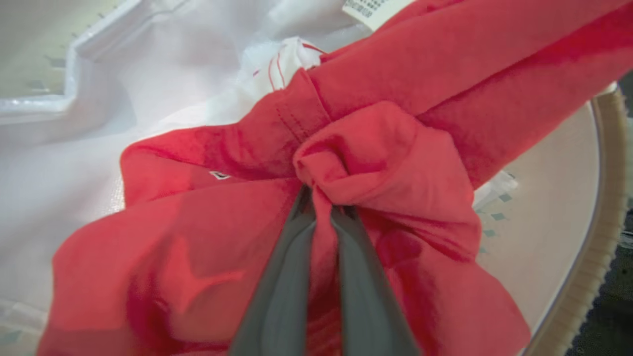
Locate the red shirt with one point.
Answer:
[395,163]

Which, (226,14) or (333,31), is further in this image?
(333,31)

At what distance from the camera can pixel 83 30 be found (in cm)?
8.2

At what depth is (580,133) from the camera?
4.76 inches

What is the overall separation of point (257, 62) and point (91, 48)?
3.39 inches

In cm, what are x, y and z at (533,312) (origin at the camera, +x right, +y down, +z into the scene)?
(10.5, 7.0, 11.1)

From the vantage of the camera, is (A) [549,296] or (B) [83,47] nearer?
(B) [83,47]

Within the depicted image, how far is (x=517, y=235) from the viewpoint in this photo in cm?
13.9

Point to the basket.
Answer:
[601,232]

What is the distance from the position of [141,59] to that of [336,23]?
11.2cm

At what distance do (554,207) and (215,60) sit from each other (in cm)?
21.0

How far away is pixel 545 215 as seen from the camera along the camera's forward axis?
0.433 feet

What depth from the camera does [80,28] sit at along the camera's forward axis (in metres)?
0.081

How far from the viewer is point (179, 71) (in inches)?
4.94

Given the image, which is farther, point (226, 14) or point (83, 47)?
point (226, 14)

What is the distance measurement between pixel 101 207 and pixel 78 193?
15mm

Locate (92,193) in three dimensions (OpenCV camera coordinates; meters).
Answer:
(-0.114, 0.013, 0.119)

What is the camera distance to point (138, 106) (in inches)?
4.56

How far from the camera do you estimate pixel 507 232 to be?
14.4cm
